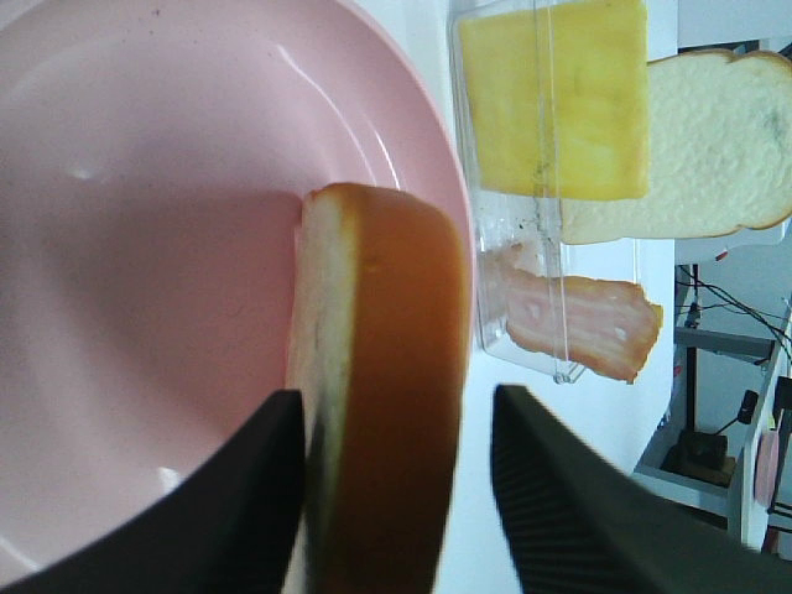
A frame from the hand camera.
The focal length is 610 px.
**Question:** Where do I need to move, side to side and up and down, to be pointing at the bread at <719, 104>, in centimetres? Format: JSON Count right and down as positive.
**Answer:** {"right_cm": 17.6, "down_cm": -3.9}

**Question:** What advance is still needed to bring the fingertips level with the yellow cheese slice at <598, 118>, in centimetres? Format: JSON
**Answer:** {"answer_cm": 15.9}

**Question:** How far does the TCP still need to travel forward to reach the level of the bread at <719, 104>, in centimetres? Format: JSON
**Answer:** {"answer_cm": 23.2}

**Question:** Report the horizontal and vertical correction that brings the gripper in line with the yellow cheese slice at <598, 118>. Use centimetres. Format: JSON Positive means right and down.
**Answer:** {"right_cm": 8.8, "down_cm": -4.1}

